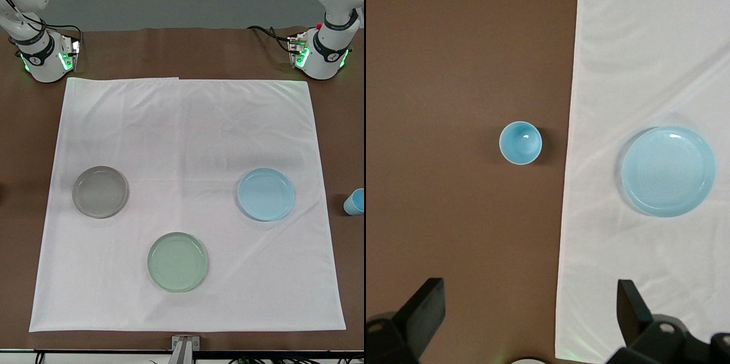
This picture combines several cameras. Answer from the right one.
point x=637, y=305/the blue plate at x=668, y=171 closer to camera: Point x=637, y=305.
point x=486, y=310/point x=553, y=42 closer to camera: Point x=553, y=42.
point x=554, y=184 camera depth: 61.6 centimetres.
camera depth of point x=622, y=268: 63.8 centimetres.
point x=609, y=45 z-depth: 56.6 centimetres.
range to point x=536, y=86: 58.6 centimetres.
